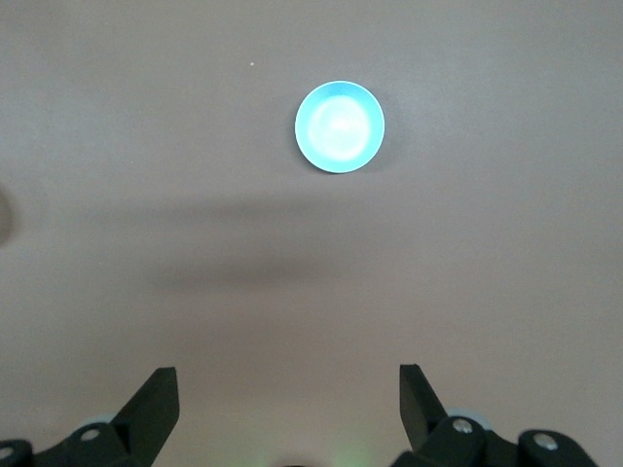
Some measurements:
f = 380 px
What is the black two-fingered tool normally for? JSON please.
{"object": "gripper", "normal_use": "grasping and holding objects"}
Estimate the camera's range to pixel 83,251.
~0.605 meters
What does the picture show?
A small light blue bowl or cup sits on a plain greyish surface, with two black gripper fingers at the bottom edge.
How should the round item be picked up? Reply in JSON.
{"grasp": "pinch the rim with one finger inside and one outside", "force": "gentle", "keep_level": true}
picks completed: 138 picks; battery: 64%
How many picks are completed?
138 picks
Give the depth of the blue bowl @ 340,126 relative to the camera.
~0.542 meters
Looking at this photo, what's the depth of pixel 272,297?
~0.604 meters
